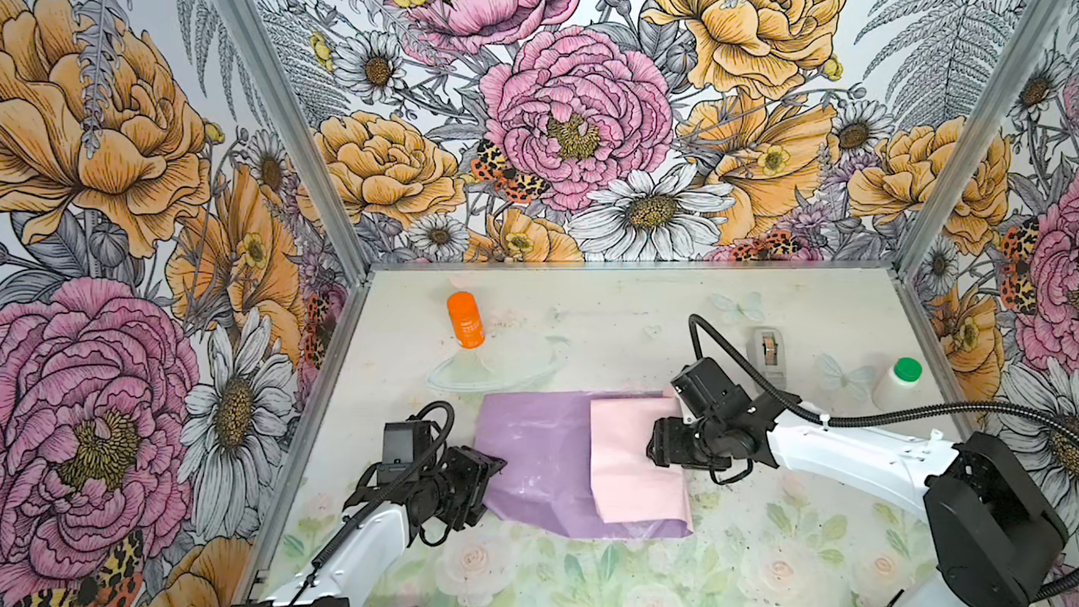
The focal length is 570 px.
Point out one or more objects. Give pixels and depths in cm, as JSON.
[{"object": "white bottle green cap", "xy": [907, 371], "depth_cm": 94.3}]
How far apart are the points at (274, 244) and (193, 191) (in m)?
0.196
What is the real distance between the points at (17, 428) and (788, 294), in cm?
116.4
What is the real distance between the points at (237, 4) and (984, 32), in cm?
115.1
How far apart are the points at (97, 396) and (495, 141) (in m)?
0.690
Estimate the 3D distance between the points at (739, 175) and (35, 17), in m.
0.990
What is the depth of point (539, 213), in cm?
119.1
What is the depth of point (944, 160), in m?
1.100
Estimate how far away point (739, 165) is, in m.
1.101
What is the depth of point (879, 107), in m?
1.019
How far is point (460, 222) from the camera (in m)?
1.215
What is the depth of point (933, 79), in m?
0.984
